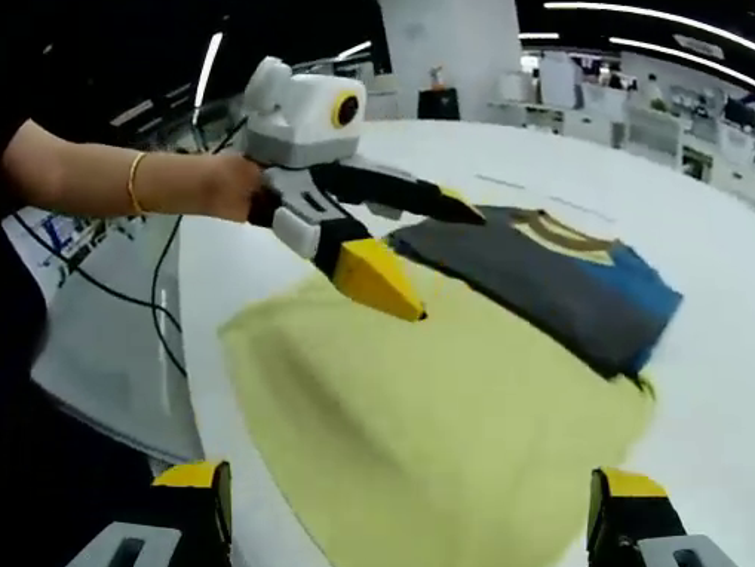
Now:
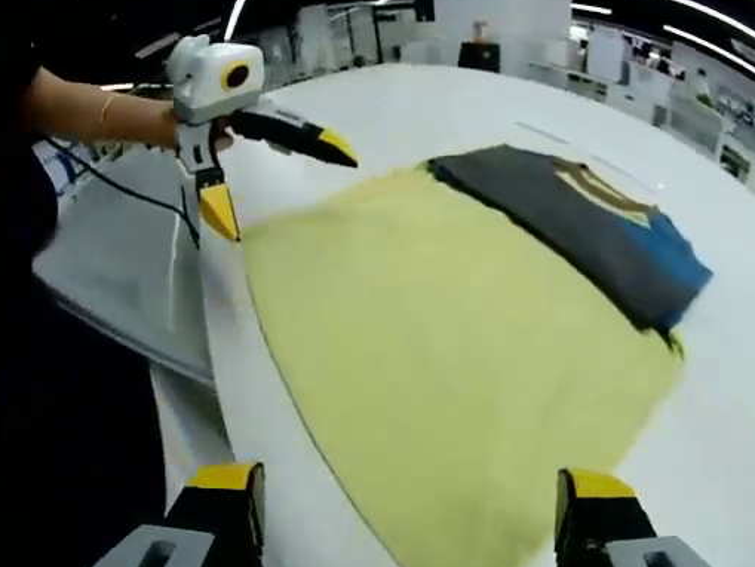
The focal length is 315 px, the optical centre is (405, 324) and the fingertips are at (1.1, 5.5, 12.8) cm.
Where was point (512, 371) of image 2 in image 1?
[479, 444]
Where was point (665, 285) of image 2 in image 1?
[631, 323]
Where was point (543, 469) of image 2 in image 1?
[519, 530]
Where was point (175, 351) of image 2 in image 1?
[172, 445]
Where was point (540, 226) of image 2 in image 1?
[499, 288]
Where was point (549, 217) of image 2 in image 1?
[508, 276]
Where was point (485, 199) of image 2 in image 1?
[444, 269]
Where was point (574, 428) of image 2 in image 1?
[546, 489]
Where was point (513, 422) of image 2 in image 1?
[486, 491]
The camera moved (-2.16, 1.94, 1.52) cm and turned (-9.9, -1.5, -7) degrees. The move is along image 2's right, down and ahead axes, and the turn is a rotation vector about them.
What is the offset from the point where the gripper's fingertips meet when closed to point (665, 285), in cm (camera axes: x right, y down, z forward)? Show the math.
Match in image 1: (631, 323)
Lens distortion: too large to triangulate
Depth ~ 20.4 cm
Right of the camera ~ 22.6 cm
Down from the camera ~ -3.4 cm
Offset = (right, down, depth) - fingertips = (22.6, -3.4, 20.4) - (1.1, 5.5, 12.8) = (21.5, -8.9, 7.6) cm
Between the fingers? no
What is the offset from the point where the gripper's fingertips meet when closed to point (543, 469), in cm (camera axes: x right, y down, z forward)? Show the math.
Match in image 1: (519, 530)
Lens distortion: too large to triangulate
Depth ~ 14.3 cm
Right of the camera ~ 7.3 cm
Down from the camera ~ 7.7 cm
Offset = (right, down, depth) - fingertips = (7.3, 7.7, 14.3) - (1.1, 5.5, 12.8) = (6.2, 2.2, 1.5) cm
Between the fingers? no
